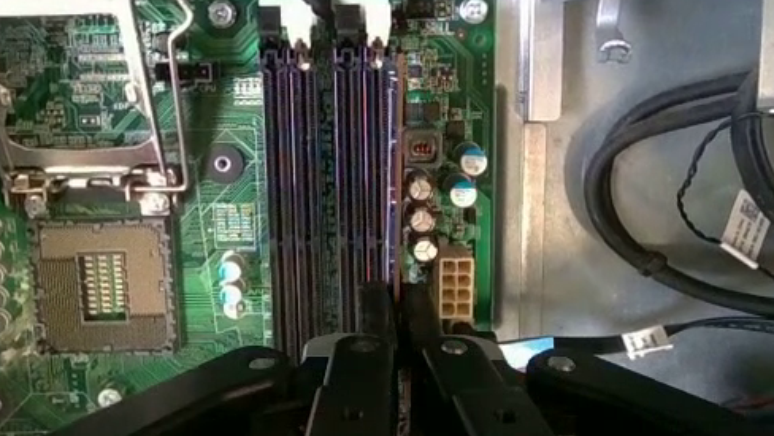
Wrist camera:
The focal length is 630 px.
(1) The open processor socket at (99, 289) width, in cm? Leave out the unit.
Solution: 3.9
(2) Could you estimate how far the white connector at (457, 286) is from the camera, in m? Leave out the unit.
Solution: 0.181
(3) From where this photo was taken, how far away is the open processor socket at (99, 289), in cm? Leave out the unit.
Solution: 18.9
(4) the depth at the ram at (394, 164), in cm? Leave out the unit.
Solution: 17.7
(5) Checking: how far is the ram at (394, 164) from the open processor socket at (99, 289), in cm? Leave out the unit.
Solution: 9.7
